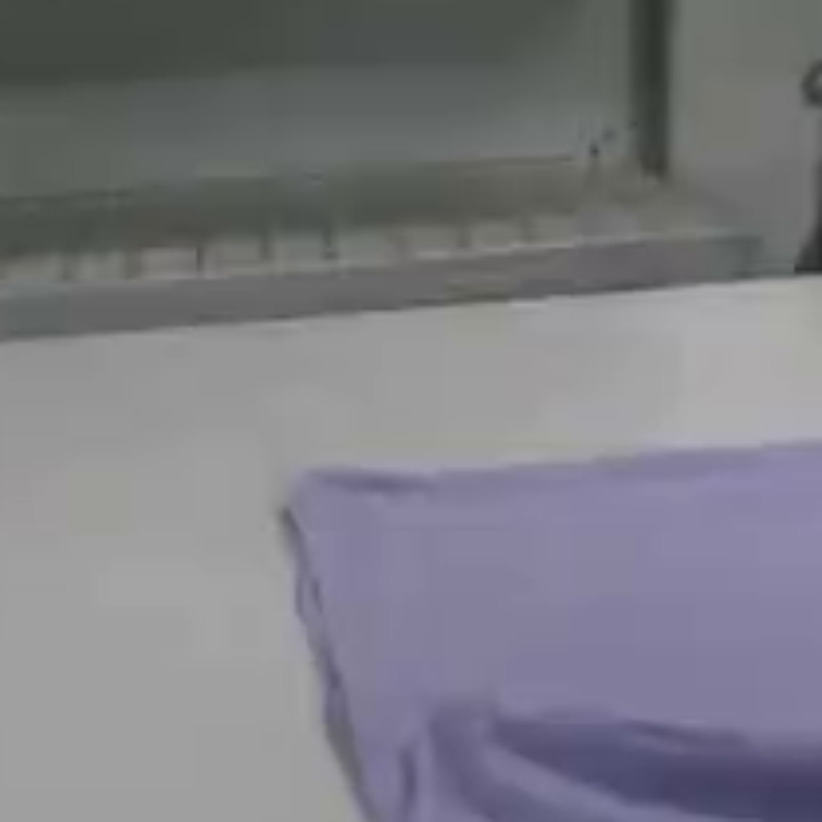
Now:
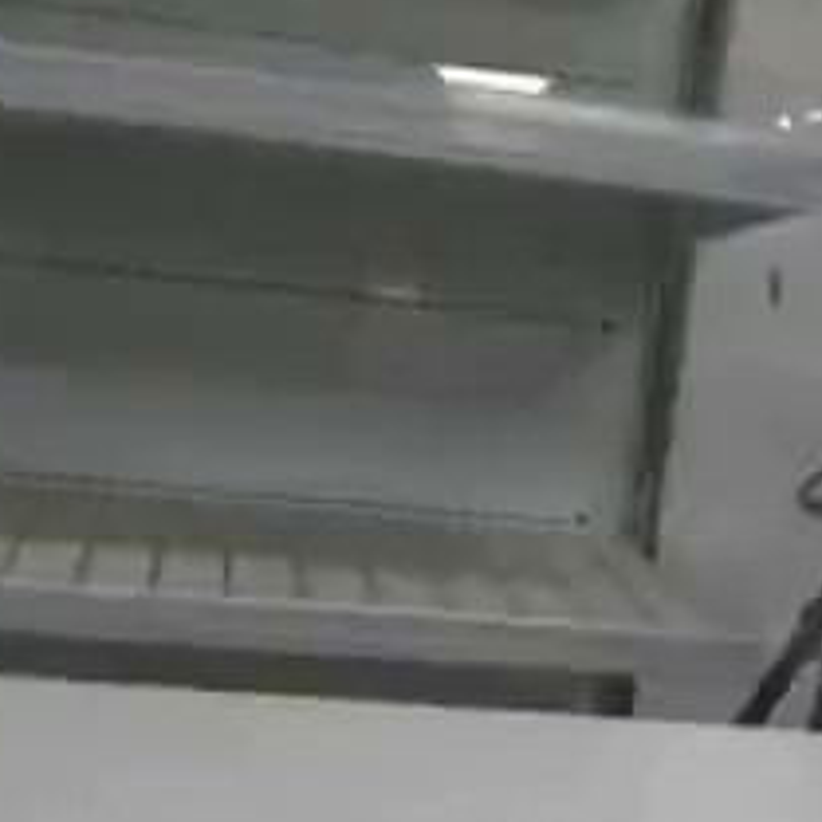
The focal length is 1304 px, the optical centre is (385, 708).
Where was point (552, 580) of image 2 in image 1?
[565, 209]
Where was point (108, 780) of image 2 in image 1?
[183, 391]
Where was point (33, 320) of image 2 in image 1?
[42, 41]
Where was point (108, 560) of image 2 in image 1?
[155, 256]
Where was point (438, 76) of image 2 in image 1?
out of view
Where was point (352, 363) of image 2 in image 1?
[348, 29]
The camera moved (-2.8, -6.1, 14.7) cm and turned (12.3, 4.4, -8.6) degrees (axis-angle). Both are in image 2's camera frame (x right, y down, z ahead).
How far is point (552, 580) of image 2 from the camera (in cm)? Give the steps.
In image 1: (565, 209)
Lens distortion: small
With the camera's turn undone = (565, 209) rotated by (-12.3, -4.4, 8.6) degrees = (505, 535)
Disparity in x = 505 - 552 = -47 px
Pixels from centre = 505 - 385 = 120 px
Depth = (focal length * move right - pixels from centre * move ahead) / disparity = (1304 * (-2.8) - 120 * 14.7) / (-47) = (-3651.2 - 1764) / (-47) = -5415.2 / (-47) = 115.2 cm
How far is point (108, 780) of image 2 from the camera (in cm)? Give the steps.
In image 1: (183, 391)
Lens distortion: small
With the camera's turn undone = (183, 391) rotated by (-12.3, -4.4, 8.6) degrees = (115, 640)
Disparity in y = 640 - 780 = -140 px
Pixels from centre = 640 - 708 = -68 px
Depth = (focal length * move down - pixels from centre * move ahead) / disparity = (1304 * (-6.1) - (-68) * 14.7) / (-140) = (-7954.4 - (-999.6)) / (-140) = -6954.8 / (-140) = 49.7 cm
